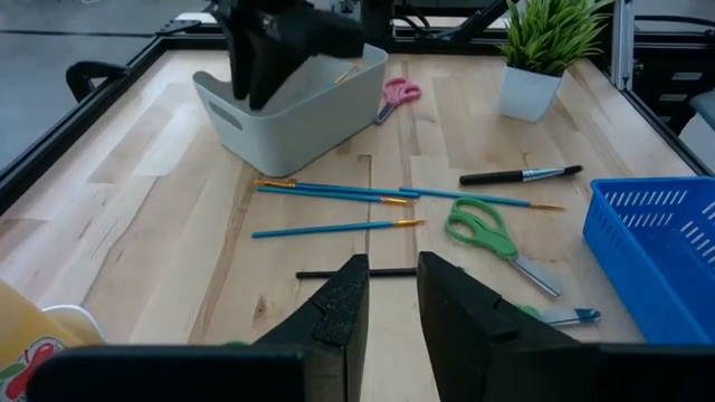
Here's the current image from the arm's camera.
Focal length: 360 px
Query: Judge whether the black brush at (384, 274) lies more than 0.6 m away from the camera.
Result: no
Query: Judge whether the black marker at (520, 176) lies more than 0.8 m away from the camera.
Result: no
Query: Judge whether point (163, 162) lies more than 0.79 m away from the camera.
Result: no
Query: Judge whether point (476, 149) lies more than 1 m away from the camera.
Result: no
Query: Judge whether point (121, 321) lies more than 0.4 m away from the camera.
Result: no
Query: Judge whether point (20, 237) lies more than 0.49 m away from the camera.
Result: no
